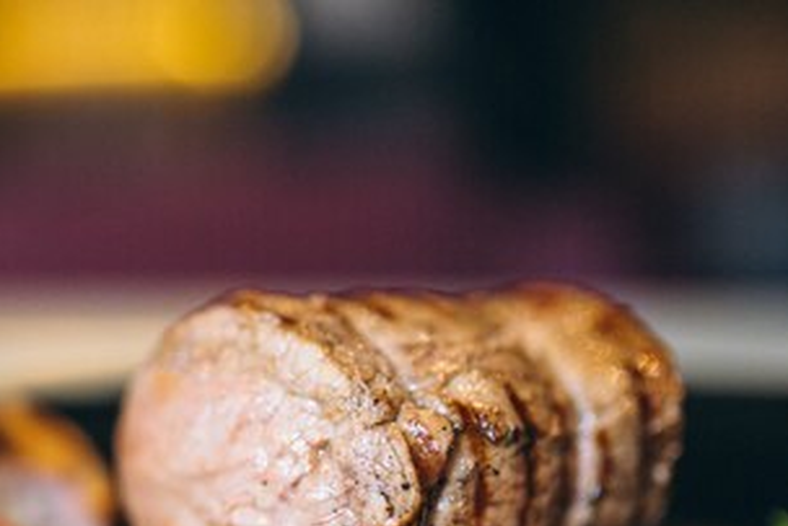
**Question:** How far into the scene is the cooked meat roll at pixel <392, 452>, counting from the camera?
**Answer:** about 323 millimetres

